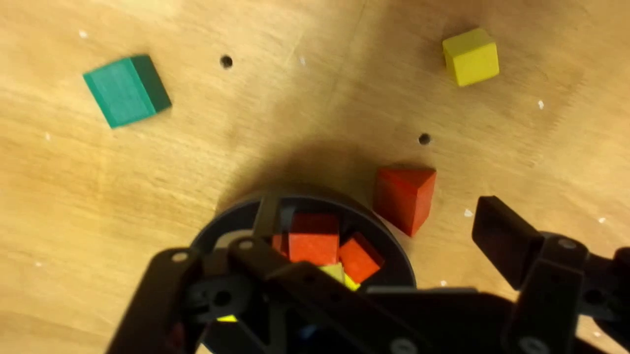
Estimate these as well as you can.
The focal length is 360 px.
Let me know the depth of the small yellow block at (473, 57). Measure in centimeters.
about 23.6 cm
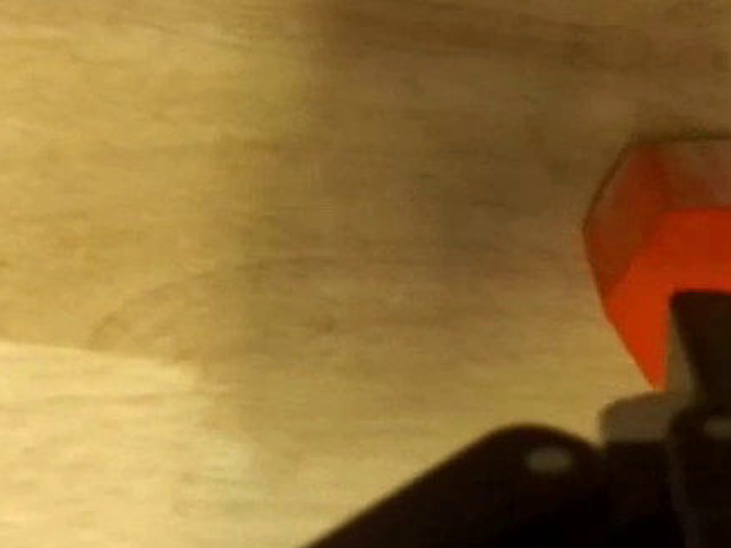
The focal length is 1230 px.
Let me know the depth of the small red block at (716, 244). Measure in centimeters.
about 18.4 cm
